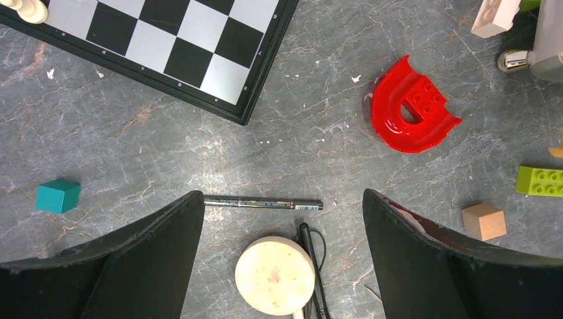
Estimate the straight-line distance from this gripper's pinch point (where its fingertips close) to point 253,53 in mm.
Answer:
167

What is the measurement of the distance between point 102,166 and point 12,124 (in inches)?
3.75

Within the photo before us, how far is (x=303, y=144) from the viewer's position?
319mm

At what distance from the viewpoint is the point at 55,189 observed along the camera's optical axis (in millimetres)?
279

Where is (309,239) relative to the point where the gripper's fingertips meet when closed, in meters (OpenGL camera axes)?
(0.028, -0.069, -0.169)

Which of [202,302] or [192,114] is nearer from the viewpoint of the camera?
[192,114]

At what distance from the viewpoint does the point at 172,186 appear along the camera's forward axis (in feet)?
1.027

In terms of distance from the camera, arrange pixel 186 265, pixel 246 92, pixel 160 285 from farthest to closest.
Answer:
pixel 246 92, pixel 186 265, pixel 160 285

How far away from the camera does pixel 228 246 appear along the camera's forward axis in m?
0.328

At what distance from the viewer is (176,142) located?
0.307 metres

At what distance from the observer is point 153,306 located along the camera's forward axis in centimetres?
9.0

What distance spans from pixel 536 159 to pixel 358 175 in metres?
0.223

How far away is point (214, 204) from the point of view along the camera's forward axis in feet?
1.025

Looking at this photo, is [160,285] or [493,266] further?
[160,285]

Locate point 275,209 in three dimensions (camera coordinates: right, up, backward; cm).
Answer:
(-1.2, -5.6, -32.7)

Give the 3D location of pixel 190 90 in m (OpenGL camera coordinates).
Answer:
(-0.088, 0.065, -0.264)

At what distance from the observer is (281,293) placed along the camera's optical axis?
1.038ft

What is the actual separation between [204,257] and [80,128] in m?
0.191

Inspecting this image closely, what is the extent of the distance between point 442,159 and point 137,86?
1.140 ft

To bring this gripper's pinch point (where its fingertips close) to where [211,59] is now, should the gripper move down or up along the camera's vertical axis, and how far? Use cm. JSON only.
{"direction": "up", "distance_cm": 11.1}

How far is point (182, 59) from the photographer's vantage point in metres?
0.260

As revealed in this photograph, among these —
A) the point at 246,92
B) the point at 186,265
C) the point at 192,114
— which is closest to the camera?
the point at 186,265

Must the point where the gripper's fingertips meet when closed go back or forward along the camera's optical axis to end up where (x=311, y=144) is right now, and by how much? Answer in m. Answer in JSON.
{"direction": "forward", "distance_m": 0.170}

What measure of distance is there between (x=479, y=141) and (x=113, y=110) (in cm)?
41.0

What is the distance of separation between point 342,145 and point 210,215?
16.7 centimetres

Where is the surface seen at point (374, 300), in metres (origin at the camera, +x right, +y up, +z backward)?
(0.110, -0.173, -0.353)
